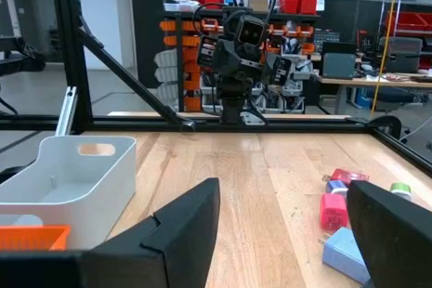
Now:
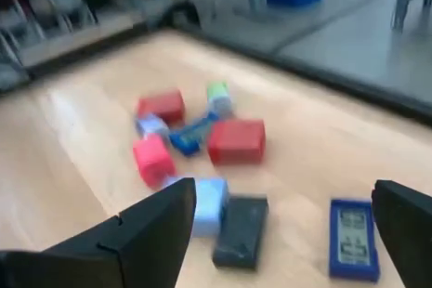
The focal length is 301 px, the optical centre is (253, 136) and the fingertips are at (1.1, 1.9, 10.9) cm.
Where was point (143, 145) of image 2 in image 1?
[329, 197]
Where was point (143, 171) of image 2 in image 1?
[324, 212]
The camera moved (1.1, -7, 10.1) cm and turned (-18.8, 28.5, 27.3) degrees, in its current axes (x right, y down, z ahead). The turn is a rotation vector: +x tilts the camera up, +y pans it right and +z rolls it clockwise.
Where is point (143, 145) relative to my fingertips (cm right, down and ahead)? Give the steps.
Match in image 1: (329, 197)
Lens distortion: small
Without the rotation = (329, 197) rotated by (18.8, -28.5, -27.3) degrees = (176, 93)
Disparity in y = 93 - 145 = -52 px
Pixels from centre = 93 - 136 = -43 px
Depth = (focal length · move down - pixels from centre · move ahead) / disparity = (301 · (-7) - (-43) · 10.1) / (-52) = (-2107 - (-434.3)) / (-52) = -1672.7 / (-52) = 32.2 cm
Right of the camera = (x - centre x) · depth / focal length = (143 - 253) · 32.2 / 301 = -11.8 cm
Down from the camera = (y - centre y) · depth / focal length = (145 - 136) · 32.2 / 301 = 1.0 cm
Offset = (right, down, depth) - fingertips = (-11.8, 1.0, 32.2) - (1.1, 1.9, 10.9) = (-12.9, -0.9, 21.3) cm
Is that point where the fingertips would close? no
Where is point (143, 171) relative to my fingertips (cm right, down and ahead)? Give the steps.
Match in image 1: (324, 212)
Lens distortion: small
Without the rotation = (324, 212) rotated by (18.8, -28.5, -27.3) degrees = (179, 109)
Disparity in y = 109 - 171 = -62 px
Pixels from centre = 109 - 136 = -27 px
Depth = (focal length · move down - pixels from centre · move ahead) / disparity = (301 · (-7) - (-27) · 10.1) / (-62) = (-2107 - (-272.7)) / (-62) = -1834.3 / (-62) = 29.6 cm
Right of the camera = (x - centre x) · depth / focal length = (143 - 253) · 29.6 / 301 = -10.8 cm
Down from the camera = (y - centre y) · depth / focal length = (171 - 136) · 29.6 / 301 = 3.4 cm
Offset = (right, down, depth) - fingertips = (-10.8, 3.4, 29.6) - (1.1, 1.9, 10.9) = (-11.9, 1.5, 18.7) cm
Is that point where the fingertips would close? no
